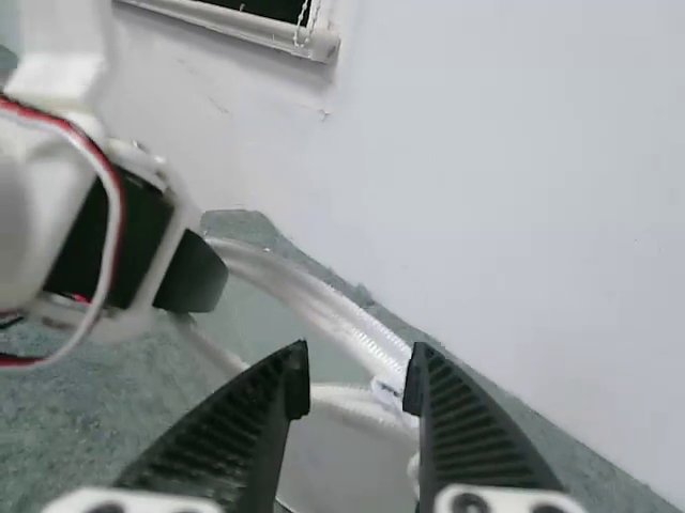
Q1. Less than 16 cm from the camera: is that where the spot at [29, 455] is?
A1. no

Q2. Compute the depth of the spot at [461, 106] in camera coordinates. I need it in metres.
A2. 0.49

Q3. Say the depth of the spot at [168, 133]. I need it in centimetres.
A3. 87

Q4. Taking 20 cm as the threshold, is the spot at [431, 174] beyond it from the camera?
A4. yes

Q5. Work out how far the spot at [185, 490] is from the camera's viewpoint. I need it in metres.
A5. 0.08

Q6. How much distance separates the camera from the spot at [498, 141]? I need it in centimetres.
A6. 47

